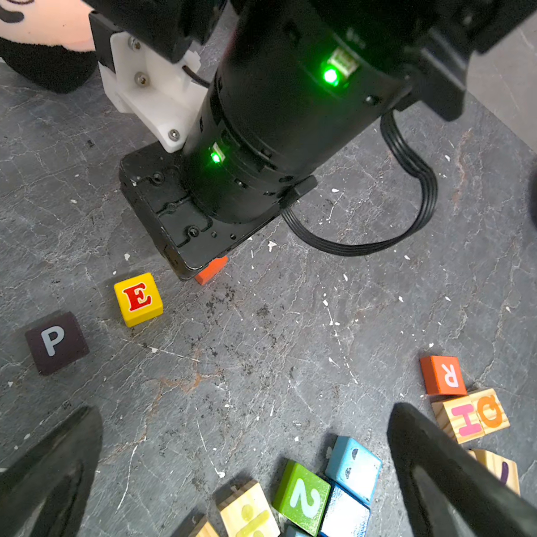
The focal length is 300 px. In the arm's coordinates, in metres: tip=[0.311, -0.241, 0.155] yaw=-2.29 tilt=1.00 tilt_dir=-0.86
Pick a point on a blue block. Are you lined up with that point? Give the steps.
Blue block: at (346, 515)
Where the gripper would land if lowered vertically: (203, 432)
Error right in the image ≈ 0.098 m
Error up in the image ≈ -0.045 m
Image right, in the arm's axes = (cos(yaw), sin(yaw)) = (cos(-2.29), sin(-2.29)) = (-0.659, -0.752)
Image up, in the arm's axes = (-sin(yaw), cos(yaw)) = (0.752, -0.659)
Move = error right * image right + error up * image up = 0.098 * (-0.659, -0.752) + (-0.045) * (0.752, -0.659) = (-0.098, -0.044) m
Goal = tip + move = (0.311, -0.241) + (-0.098, -0.044) = (0.213, -0.285) m
Length of the move = sqrt((-0.098)^2 + (-0.044)^2) = 0.107 m
Lined up (within 0.02 m)? 0.107 >= 0.02, so no
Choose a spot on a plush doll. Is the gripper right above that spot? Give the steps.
Plush doll: at (36, 32)
Where the gripper would land if lowered vertically: (203, 432)
Error right in the image ≈ -0.164 m
Error up in the image ≈ 0.268 m
Image right, in the arm's axes = (cos(yaw), sin(yaw)) = (cos(-2.29), sin(-2.29)) = (-0.659, -0.752)
Image up, in the arm's axes = (-sin(yaw), cos(yaw)) = (0.752, -0.659)
Move = error right * image right + error up * image up = -0.164 * (-0.659, -0.752) + 0.268 * (0.752, -0.659) = (0.310, -0.053) m
Goal = tip + move = (0.311, -0.241) + (0.310, -0.053) = (0.621, -0.294) m
Length of the move = sqrt(0.310^2 + (-0.053)^2) = 0.314 m
Lined up (within 0.02 m)? 0.314 >= 0.02, so no
